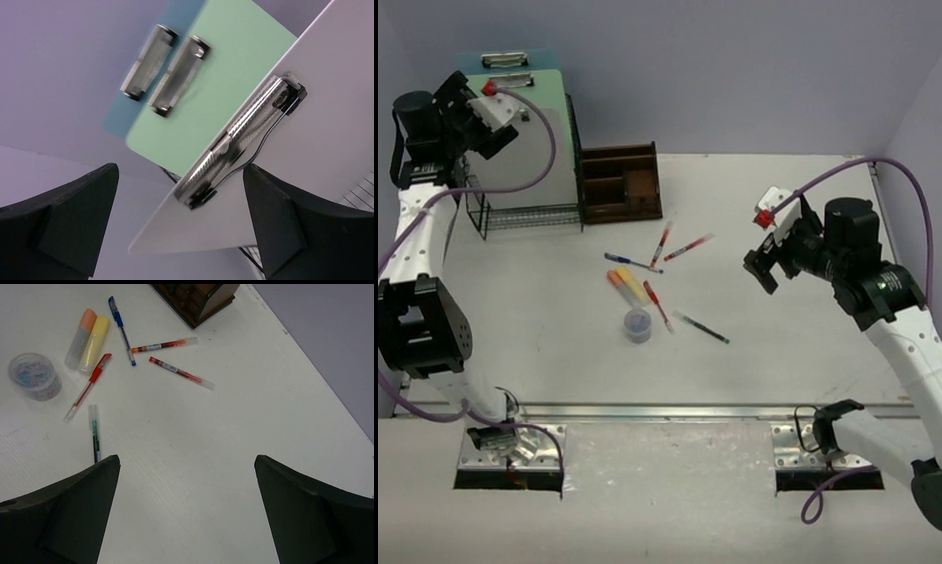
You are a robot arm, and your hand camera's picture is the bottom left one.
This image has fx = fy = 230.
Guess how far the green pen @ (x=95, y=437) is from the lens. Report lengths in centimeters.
Roughly 38.7 cm

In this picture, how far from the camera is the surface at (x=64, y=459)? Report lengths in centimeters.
Roughly 37.0 cm

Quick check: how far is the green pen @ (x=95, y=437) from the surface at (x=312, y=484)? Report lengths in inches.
Roughly 14.3 in

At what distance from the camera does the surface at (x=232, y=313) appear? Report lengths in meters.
Roughly 0.541 m

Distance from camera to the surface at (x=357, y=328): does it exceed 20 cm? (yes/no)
Yes

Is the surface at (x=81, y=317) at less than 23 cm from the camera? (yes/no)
No

